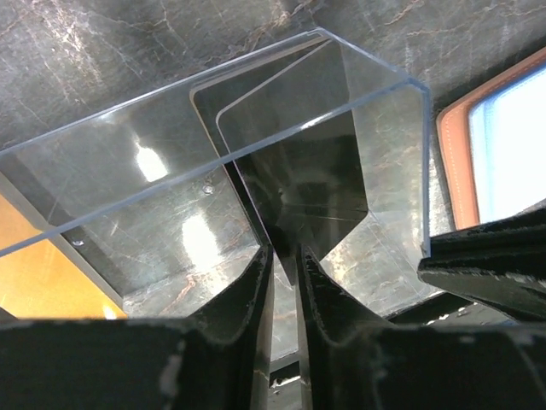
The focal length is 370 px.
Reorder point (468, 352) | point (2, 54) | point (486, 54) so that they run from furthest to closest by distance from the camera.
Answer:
1. point (486, 54)
2. point (2, 54)
3. point (468, 352)

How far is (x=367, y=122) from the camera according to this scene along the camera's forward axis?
164 mm

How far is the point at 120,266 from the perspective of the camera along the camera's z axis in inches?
7.03

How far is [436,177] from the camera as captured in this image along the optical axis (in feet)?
0.65

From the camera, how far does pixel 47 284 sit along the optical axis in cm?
15.7

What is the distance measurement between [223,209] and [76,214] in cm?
6.1

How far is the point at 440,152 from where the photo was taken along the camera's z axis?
18.7 centimetres

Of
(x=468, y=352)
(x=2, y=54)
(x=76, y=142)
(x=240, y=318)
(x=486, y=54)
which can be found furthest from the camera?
(x=486, y=54)

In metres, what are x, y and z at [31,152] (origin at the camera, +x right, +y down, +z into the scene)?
(-0.086, -0.019, 0.136)

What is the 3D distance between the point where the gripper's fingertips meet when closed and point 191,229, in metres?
0.05

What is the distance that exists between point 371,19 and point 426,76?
3.9 cm

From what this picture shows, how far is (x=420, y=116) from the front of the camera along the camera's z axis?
170 millimetres

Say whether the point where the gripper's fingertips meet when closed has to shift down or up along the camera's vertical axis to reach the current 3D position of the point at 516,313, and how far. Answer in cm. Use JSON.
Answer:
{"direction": "down", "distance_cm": 1.7}

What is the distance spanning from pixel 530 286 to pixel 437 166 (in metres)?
0.11

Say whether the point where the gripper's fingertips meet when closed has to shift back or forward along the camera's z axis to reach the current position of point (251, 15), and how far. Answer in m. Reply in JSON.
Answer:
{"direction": "back", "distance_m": 0.022}

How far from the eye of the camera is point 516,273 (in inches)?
3.76

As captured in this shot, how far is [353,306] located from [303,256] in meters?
0.04

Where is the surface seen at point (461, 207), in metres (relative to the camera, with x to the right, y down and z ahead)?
(0.110, 0.001, 0.209)

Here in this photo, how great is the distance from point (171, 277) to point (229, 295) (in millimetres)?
107

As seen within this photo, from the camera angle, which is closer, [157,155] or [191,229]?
[157,155]

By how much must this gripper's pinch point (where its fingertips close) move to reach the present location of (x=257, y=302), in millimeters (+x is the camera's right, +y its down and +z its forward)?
(-9, 4, -62)

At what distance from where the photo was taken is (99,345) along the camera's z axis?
33 millimetres

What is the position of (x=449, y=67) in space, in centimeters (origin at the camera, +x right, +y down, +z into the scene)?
(7.8, -6.1, 15.9)

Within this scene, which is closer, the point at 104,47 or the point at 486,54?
the point at 104,47

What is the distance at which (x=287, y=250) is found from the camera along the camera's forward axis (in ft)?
0.50

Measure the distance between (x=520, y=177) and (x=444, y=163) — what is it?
0.168 feet

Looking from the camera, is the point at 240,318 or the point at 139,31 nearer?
the point at 240,318
